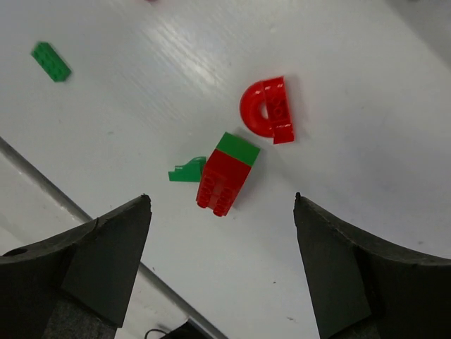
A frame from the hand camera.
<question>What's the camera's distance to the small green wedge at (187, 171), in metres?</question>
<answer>0.247 m.</answer>
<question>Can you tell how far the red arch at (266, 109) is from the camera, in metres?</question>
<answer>0.217 m.</answer>
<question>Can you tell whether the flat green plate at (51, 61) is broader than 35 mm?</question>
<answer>No.</answer>
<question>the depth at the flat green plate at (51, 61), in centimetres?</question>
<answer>24.4 cm.</answer>
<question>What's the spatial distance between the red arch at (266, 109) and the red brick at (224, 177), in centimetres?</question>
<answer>6.3 cm.</answer>
